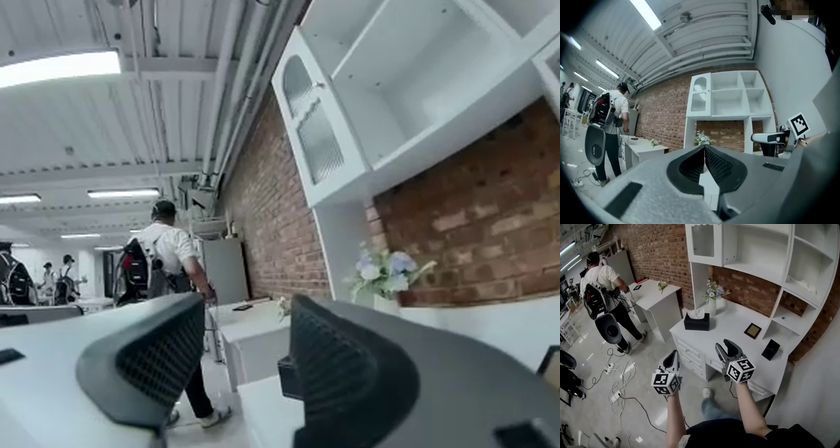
I'd like to know which is nearer the camera: the spot at (x=211, y=266) or the box seen at (x=285, y=377).
the box seen at (x=285, y=377)
The spot at (x=251, y=343) closer than 0.4 m to the lens?
no
How far would I have to move to get from the box seen at (x=285, y=377) to the spot at (x=251, y=343) in a straight line? Use metres.
0.66 m
Between the spot at (x=182, y=155) and the spot at (x=222, y=29), which is further from where the shot was taken?
the spot at (x=182, y=155)
What's the depth of the spot at (x=231, y=212) in this frame? Use metres.
3.28 m
